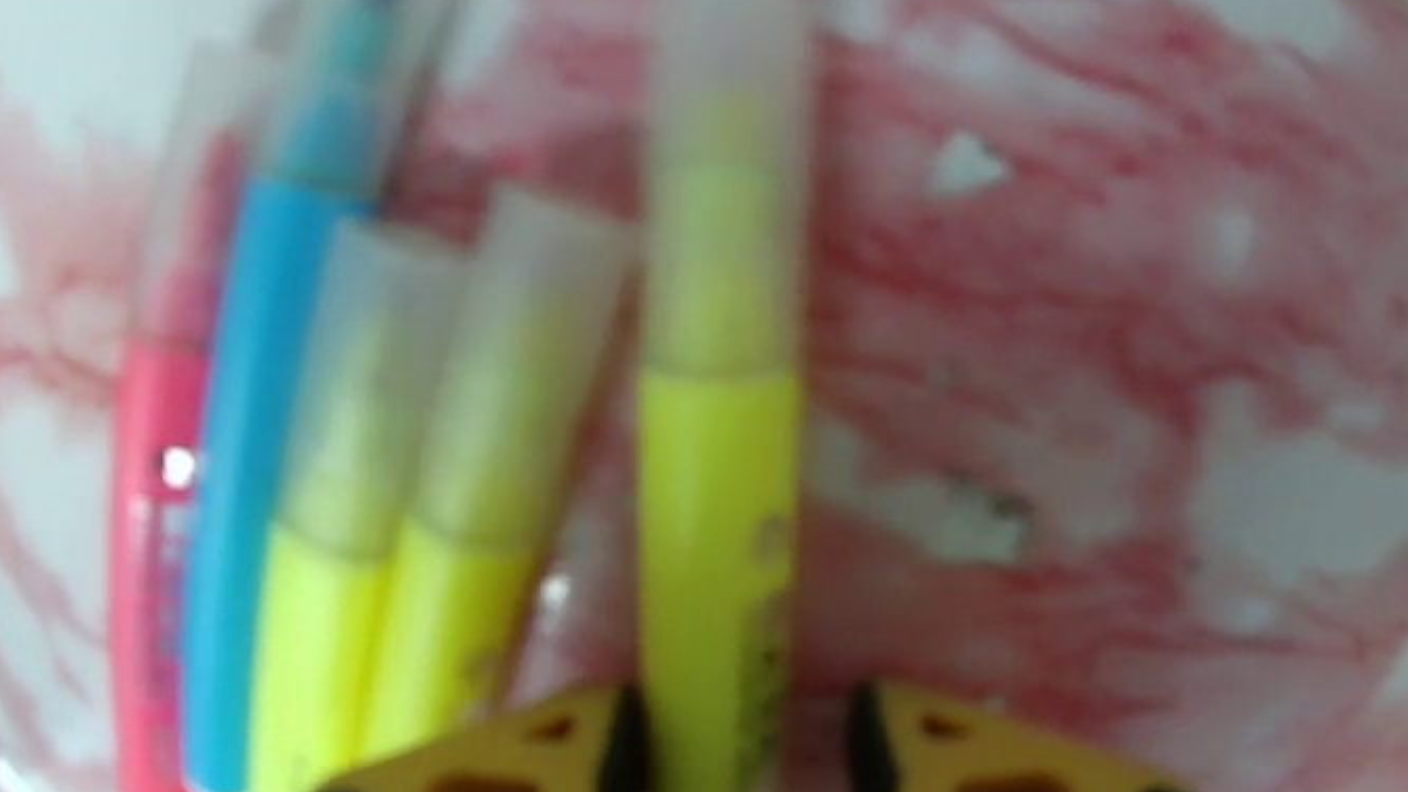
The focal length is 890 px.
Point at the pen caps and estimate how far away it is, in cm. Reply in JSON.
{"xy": [729, 110], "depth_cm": 7.7}
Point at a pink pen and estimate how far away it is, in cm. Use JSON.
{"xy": [153, 533], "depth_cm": 9.1}
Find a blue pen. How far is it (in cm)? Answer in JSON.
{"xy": [275, 362], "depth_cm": 8.6}
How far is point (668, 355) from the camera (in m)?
0.078
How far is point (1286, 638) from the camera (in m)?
0.085
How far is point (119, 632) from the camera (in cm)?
9.6
